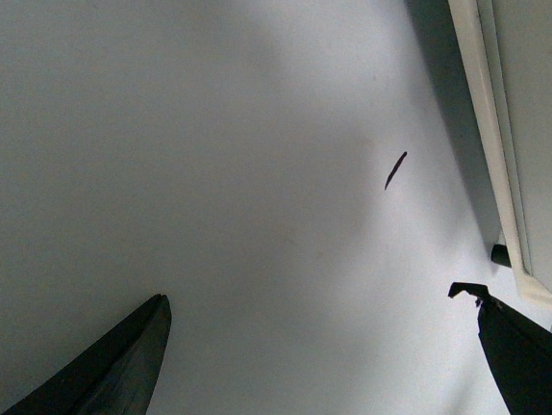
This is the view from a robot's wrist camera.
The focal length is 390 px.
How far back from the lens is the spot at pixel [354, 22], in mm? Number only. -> 130
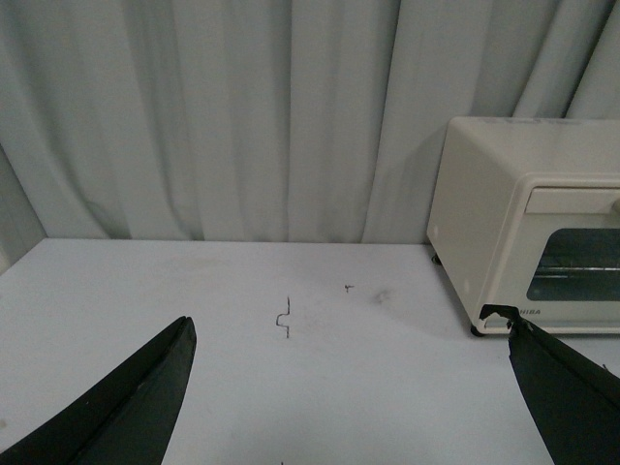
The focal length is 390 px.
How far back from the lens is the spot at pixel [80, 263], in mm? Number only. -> 542
